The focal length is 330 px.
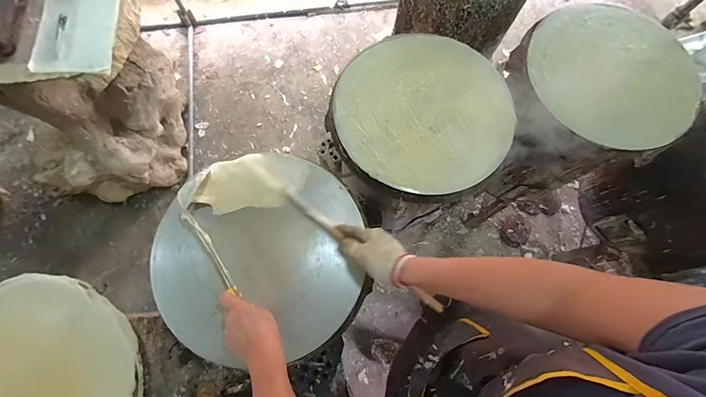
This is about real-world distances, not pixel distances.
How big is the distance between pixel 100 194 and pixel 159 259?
1031mm

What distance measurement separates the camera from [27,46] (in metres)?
0.842

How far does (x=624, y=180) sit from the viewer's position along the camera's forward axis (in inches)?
38.43

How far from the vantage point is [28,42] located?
2.772 ft

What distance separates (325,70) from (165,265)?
4.530 feet

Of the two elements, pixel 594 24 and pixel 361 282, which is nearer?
pixel 361 282

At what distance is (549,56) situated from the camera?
0.767 metres

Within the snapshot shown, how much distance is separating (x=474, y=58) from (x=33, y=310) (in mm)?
988

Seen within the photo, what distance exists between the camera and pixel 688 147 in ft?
2.466

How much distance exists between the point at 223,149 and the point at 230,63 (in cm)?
49.8

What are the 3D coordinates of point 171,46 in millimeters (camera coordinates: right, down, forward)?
(-970, -811, 1747)

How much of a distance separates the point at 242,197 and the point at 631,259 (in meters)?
1.685

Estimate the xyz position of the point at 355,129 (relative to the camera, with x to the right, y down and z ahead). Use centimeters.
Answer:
(0.5, -14.6, 69.3)

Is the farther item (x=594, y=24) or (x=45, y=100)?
(x=45, y=100)

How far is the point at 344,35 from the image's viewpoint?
1825mm

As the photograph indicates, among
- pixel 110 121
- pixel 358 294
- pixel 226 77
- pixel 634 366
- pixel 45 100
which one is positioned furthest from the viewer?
pixel 226 77

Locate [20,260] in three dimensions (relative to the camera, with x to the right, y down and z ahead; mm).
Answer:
(-1456, 271, 1431)

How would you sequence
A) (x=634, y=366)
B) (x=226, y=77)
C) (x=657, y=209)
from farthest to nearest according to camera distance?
(x=226, y=77), (x=657, y=209), (x=634, y=366)

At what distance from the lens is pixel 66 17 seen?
2.852 ft

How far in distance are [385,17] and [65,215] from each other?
1924 millimetres

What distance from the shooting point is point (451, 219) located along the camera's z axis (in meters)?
1.508

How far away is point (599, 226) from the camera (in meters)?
1.150

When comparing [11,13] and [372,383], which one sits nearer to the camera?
[11,13]
